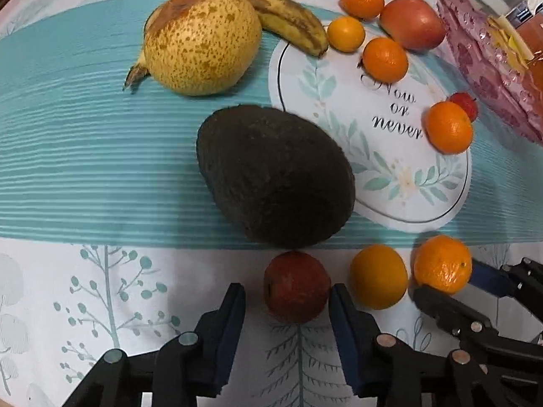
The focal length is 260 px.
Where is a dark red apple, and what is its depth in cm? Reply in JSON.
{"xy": [297, 283], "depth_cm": 10.0}
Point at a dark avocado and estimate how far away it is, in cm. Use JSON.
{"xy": [276, 175], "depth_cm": 8.6}
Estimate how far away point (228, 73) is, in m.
0.11
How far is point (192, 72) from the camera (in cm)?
10.5
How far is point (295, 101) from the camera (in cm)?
15.5
